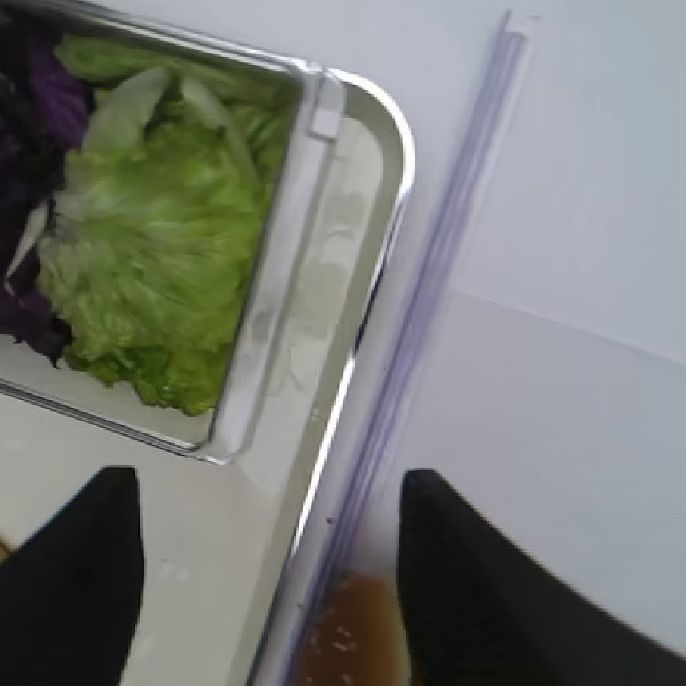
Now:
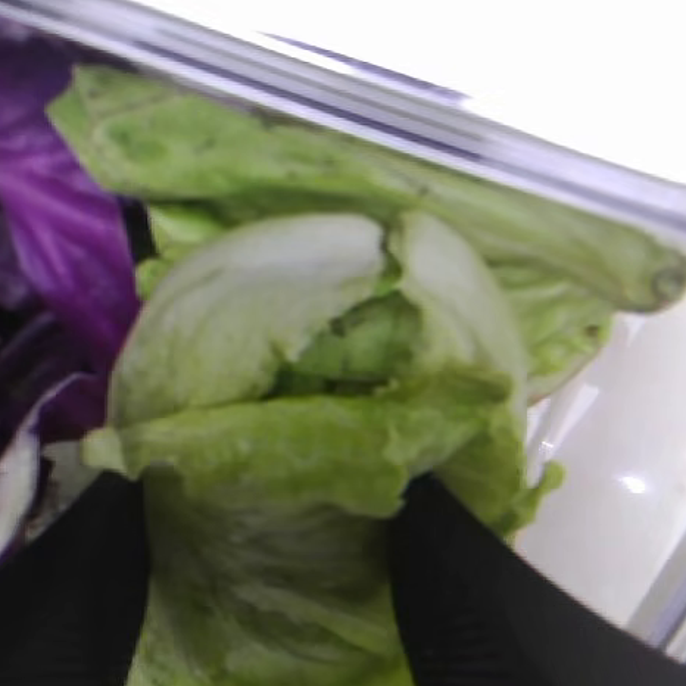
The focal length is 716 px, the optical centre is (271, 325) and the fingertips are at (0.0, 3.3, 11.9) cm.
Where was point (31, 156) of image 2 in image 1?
[48, 75]
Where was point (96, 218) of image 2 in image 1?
[73, 96]
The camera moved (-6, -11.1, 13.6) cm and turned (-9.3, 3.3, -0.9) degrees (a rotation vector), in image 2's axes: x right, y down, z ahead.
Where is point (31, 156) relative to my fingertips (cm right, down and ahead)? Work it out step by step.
Match in image 1: (48, 75)
Lens distortion: small
With the camera's turn undone = (48, 75) rotated by (9.3, -3.3, 0.9) degrees = (-12, -76)
Shift in y = -76 - 156 = -232 px
Pixels from centre = -76 - 325 = -401 px
Depth = (focal length × move down - pixels from centre × move ahead) / shift = (716 × (-11.1) - (-401) × 13.6) / (-232) = (-7947.6 - (-5453.6)) / (-232) = -2494 / (-232) = 10.8 cm
Right of the camera = (x - centre x) × depth / focal length = (31 - 271) × 10.8 / 716 = -3.6 cm
Down from the camera = (y - centre y) × depth / focal length = (156 - 325) × 10.8 / 716 = -2.5 cm
From the fingertips = (right, down, depth) - fingertips = (-3.6, -2.5, 10.8) - (0.0, 3.3, 11.9) = (-3.6, -5.8, -1.1) cm
Between the fingers? no
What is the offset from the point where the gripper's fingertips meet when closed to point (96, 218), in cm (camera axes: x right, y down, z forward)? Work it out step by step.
Match in image 1: (73, 96)
Lens distortion: small
With the camera's turn undone = (73, 96) rotated by (9.3, -3.3, 0.9) degrees = (17, -50)
Shift in y = -50 - 218 = -268 px
Pixels from centre = -50 - 325 = -375 px
Depth = (focal length × move down - pixels from centre × move ahead) / shift = (716 × (-11.1) - (-375) × 13.6) / (-268) = (-7947.6 - (-5100)) / (-268) = -2847.6 / (-268) = 10.6 cm
Right of the camera = (x - centre x) × depth / focal length = (96 - 271) × 10.6 / 716 = -2.6 cm
Down from the camera = (y - centre y) × depth / focal length = (218 - 325) × 10.6 / 716 = -1.6 cm
From the fingertips = (right, down, depth) - fingertips = (-2.6, -1.6, 10.6) - (0.0, 3.3, 11.9) = (-2.6, -4.9, -1.3) cm
Between the fingers? no
